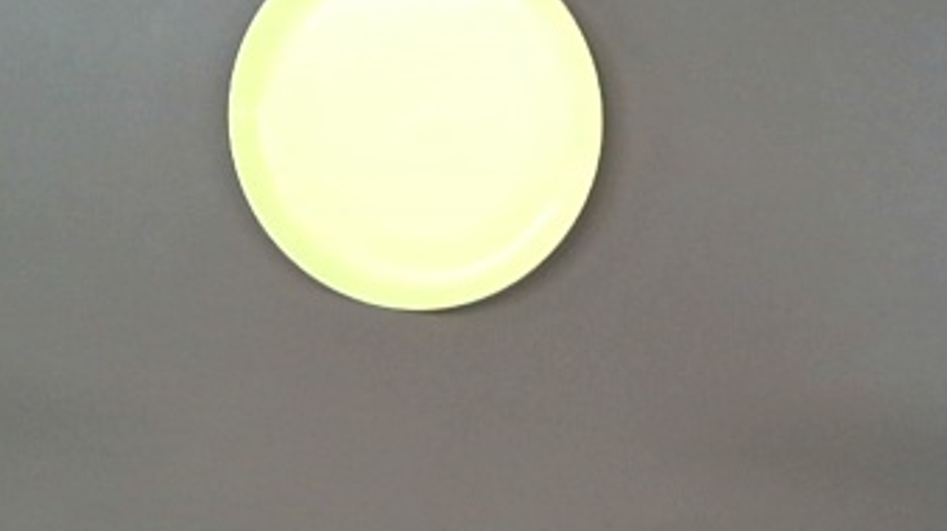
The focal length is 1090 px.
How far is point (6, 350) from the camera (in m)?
0.584
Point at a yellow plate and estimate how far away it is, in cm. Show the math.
Location: (412, 90)
Edge pixels: (230, 118), (599, 118)
Apparent size = 599 - 230 = 369 px
Actual size ≈ 18.5 cm
Depth = focal length * actual size / apparent size = 1090 * 18.5 / 369 = 54.6 cm
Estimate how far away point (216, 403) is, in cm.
58.3
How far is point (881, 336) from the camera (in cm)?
55.5
